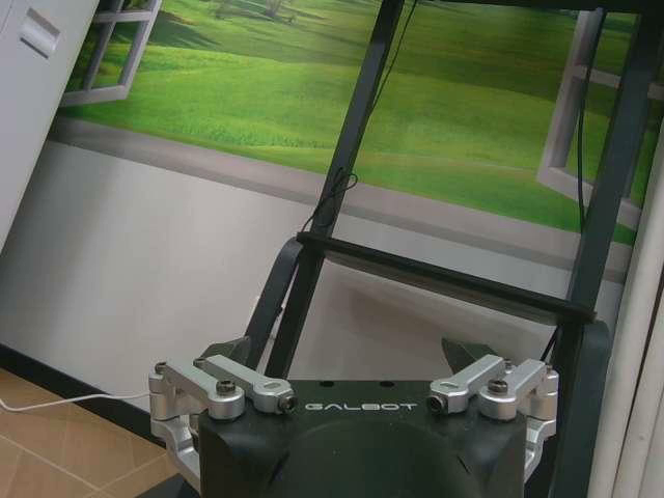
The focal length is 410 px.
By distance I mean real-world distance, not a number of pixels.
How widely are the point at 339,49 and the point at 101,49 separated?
77.7 centimetres

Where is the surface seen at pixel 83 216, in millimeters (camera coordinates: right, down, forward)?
(-713, -106, 1185)

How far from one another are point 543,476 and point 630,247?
1.607ft

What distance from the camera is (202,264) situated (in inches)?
41.91

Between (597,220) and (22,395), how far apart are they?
4.527 feet

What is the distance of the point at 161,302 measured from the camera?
3.536ft

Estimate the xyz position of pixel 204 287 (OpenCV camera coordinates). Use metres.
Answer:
(-0.314, 0.092, 1.052)

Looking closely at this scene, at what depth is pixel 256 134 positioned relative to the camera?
42.70 inches

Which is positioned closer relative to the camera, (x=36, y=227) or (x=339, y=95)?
(x=339, y=95)

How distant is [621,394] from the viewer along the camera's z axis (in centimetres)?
68.4

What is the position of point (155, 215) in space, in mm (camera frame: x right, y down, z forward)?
(-475, -103, 1124)

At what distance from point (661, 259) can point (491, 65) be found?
55.9cm

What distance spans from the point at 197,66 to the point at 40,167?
1.930 ft

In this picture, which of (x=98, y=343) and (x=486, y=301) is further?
(x=98, y=343)

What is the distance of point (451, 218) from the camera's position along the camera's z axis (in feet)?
3.039

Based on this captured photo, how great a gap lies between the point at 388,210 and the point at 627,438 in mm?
616

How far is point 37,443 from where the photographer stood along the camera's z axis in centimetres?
86.5

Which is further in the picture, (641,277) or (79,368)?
(79,368)

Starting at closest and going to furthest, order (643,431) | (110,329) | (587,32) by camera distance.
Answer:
(643,431) < (587,32) < (110,329)

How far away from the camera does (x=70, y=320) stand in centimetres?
114.2

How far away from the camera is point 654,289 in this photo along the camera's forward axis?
69.8cm

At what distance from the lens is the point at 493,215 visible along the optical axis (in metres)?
0.905

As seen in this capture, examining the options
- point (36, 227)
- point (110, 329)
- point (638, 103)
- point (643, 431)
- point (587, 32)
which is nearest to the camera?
point (643, 431)
